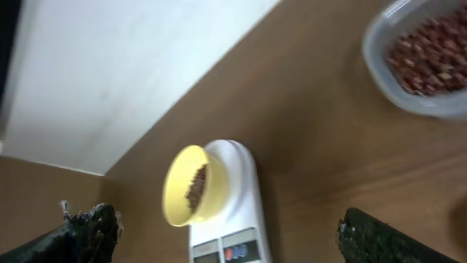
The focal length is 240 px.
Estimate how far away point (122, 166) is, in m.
0.89
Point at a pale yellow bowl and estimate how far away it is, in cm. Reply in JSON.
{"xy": [193, 157], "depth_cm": 39.1}
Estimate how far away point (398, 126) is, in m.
0.24
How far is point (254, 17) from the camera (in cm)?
51.7
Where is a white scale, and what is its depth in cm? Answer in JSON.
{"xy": [228, 238], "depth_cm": 33.3}
